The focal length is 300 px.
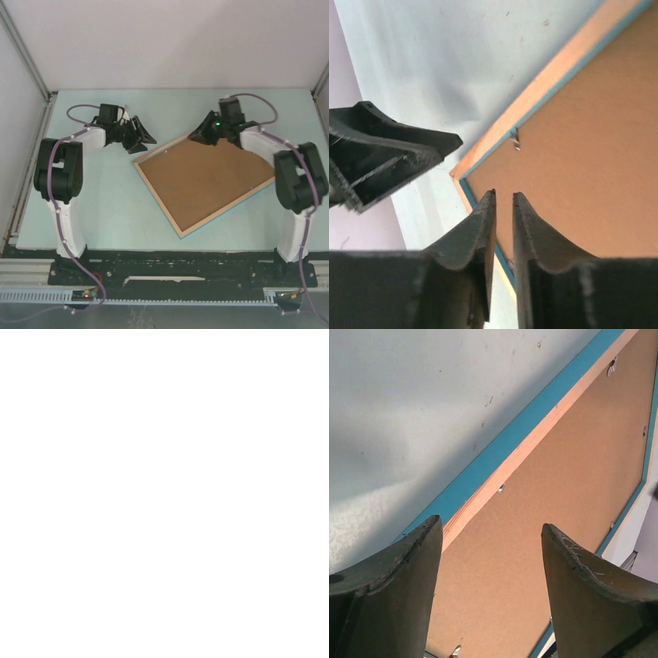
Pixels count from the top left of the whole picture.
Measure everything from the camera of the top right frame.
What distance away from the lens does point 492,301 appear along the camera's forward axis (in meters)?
0.428

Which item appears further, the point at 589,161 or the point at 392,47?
the point at 392,47

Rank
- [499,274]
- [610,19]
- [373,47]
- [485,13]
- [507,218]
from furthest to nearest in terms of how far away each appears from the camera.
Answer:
[373,47], [499,274], [507,218], [485,13], [610,19]

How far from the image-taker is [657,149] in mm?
169

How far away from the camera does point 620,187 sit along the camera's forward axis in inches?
7.71

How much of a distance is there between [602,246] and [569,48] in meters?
0.144

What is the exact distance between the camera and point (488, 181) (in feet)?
1.052

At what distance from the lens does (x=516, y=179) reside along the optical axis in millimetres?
279

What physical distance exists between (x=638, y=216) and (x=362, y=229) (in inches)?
27.98

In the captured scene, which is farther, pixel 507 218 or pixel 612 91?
pixel 507 218

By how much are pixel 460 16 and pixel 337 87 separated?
1.637 feet

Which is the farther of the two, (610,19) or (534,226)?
(610,19)

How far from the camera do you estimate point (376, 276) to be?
3.2 centimetres

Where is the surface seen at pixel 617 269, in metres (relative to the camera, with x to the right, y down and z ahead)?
(0.014, 0.011, 0.031)

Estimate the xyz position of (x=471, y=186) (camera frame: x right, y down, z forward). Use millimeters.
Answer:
(-25, 26, 355)

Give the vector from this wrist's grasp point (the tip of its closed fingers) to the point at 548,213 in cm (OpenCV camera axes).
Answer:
(4.3, 2.6, 10.9)

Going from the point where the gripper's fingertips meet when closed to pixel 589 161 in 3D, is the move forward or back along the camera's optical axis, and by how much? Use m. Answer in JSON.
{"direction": "forward", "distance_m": 0.059}

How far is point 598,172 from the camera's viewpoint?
0.206 meters

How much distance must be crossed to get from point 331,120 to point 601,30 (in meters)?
0.220

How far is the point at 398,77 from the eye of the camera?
437 millimetres

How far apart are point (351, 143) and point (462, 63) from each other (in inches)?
5.12

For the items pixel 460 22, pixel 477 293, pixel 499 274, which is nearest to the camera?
pixel 477 293

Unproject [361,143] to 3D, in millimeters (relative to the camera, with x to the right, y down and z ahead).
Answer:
(-110, -17, 252)

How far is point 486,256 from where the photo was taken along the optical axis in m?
0.087

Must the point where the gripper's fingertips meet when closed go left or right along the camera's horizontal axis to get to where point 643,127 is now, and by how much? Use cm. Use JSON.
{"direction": "right", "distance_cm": 8.4}

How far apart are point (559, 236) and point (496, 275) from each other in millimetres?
324

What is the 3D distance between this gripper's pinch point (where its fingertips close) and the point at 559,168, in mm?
97
